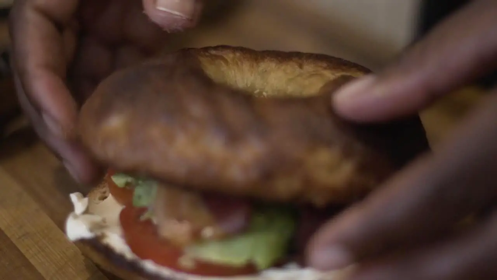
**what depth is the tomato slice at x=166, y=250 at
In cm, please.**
26.7

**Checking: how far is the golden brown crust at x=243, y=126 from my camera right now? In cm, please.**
23.8

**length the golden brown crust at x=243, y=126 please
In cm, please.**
10.4

